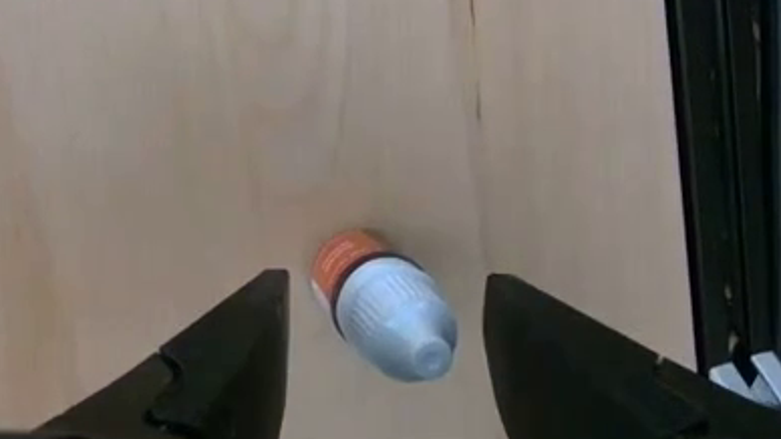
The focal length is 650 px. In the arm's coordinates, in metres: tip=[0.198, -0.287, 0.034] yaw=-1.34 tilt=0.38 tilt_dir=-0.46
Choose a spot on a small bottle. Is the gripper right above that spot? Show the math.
Small bottle: pixel (381, 299)
Going straight down, the gripper lands at: (399, 306)
Gap right in the image ≈ -0.004 m
Gap up in the image ≈ 0.003 m
Image right, in the arm's axes = (cos(yaw), sin(yaw)) = (cos(-1.34), sin(-1.34)) = (0.229, -0.973)
Image up, in the arm's axes = (-sin(yaw), cos(yaw)) = (0.973, 0.229)
Move = gap right · image right + gap up · image up = -0.004 · (0.229, -0.973) + 0.003 · (0.973, 0.229) = (0.002, 0.005) m
Goal = tip + move = (0.198, -0.287) + (0.002, 0.005) = (0.200, -0.282) m
Length of the move = √(0.002² + 0.005²) = 0.005 m
Lined up (within 0.02 m)? 0.005 < 0.02, so yes
